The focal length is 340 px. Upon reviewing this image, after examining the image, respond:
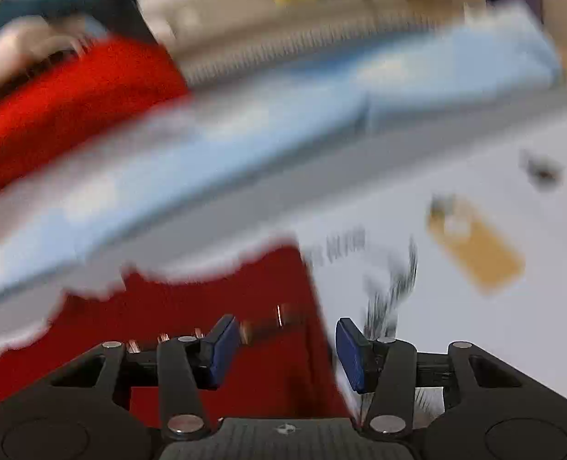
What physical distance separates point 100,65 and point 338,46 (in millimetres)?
629

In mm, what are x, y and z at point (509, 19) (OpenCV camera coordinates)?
(490, -468, 522)

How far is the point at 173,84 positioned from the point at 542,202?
62.3 centimetres

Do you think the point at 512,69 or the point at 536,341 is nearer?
the point at 536,341

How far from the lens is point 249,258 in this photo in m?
0.331

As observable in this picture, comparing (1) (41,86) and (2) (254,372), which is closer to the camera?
(2) (254,372)

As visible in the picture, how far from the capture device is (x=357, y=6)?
3.148ft

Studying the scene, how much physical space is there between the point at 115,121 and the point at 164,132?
9.5 centimetres

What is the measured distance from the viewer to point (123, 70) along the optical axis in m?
0.536

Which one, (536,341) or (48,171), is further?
(48,171)

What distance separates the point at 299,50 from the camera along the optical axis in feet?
3.026

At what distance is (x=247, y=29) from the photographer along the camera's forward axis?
937 mm

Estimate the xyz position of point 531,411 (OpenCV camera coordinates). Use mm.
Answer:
(51, 37, 49)

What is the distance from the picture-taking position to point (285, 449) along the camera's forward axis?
50mm

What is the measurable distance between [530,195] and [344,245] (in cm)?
23.8

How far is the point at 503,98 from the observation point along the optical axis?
1.628 ft

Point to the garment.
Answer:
[208,326]

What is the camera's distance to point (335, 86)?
590 mm
